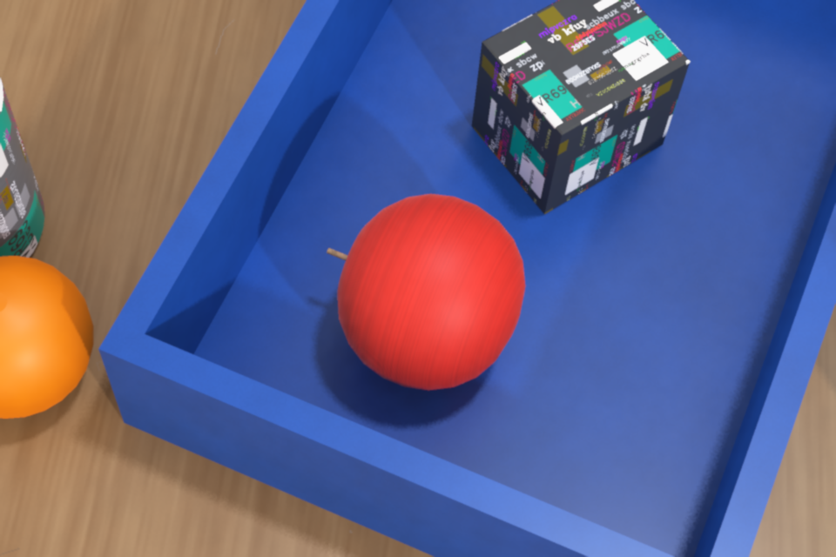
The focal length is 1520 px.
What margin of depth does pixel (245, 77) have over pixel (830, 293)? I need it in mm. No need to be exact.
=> 130 millimetres
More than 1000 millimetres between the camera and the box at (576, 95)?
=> No
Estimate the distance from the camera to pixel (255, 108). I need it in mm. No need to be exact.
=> 653 millimetres
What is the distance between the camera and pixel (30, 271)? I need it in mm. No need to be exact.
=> 631 millimetres
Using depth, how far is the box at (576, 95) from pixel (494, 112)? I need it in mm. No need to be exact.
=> 53 millimetres
